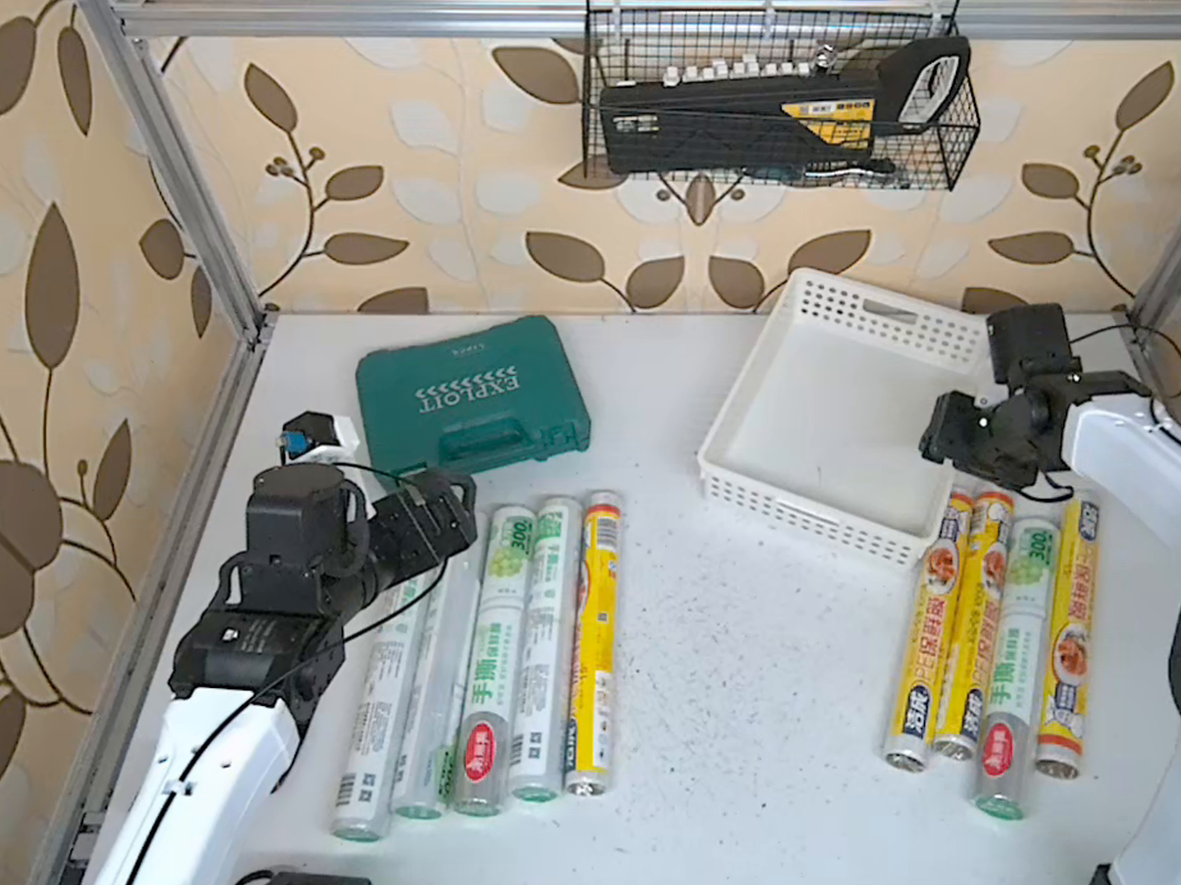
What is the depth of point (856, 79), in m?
0.82
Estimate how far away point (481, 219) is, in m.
1.14
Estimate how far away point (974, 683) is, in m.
0.88
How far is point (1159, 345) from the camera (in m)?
1.26
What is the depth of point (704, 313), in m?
1.26
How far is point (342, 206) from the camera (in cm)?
113.2
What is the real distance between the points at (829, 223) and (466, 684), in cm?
67.9
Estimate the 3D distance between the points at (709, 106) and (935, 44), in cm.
21.0
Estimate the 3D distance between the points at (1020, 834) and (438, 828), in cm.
51.4
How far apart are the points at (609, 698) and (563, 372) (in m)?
0.39
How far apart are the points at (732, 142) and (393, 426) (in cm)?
49.2
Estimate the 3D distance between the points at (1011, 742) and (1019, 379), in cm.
32.5
